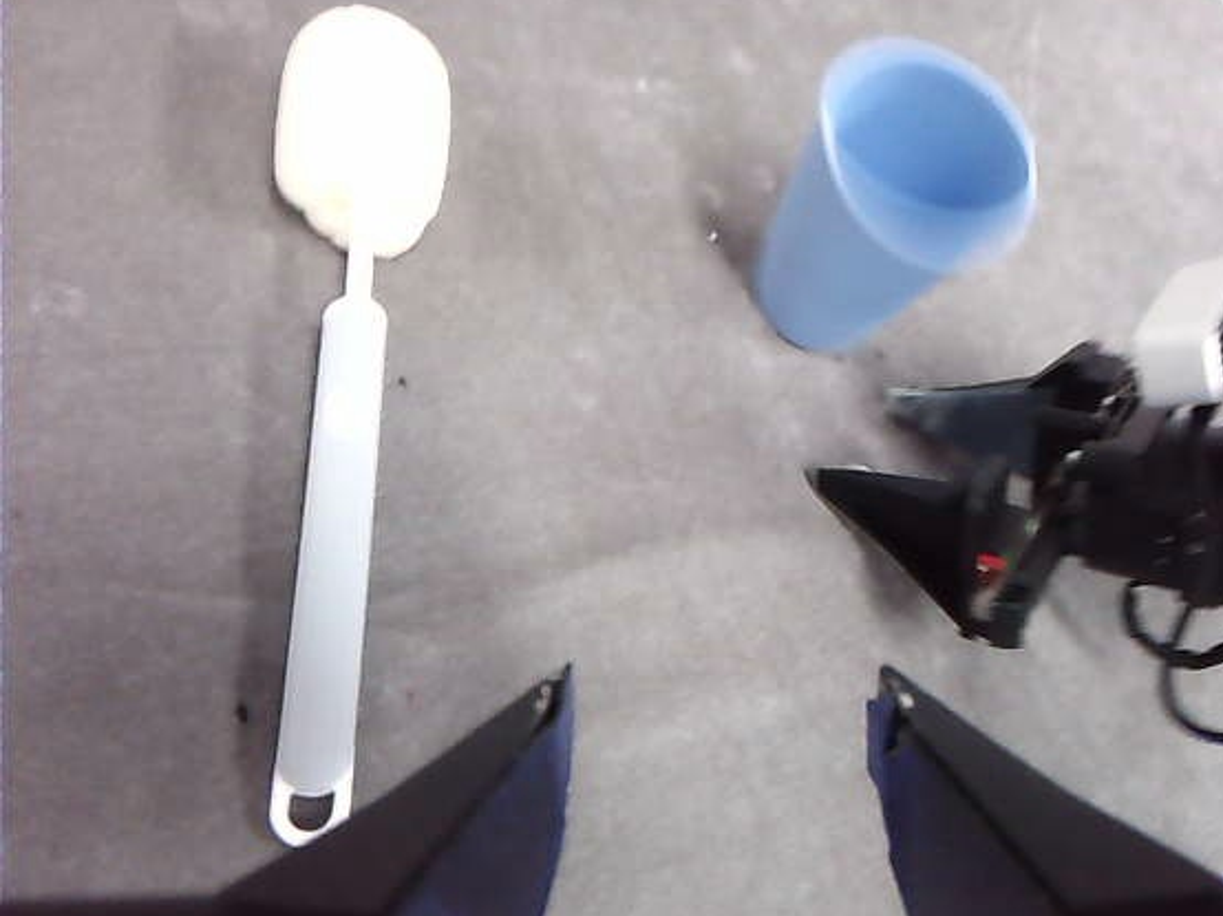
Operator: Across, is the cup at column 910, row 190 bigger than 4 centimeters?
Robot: yes
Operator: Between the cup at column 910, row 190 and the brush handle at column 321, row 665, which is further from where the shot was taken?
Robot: the cup
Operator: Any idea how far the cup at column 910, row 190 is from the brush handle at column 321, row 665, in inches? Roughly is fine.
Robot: 11 inches
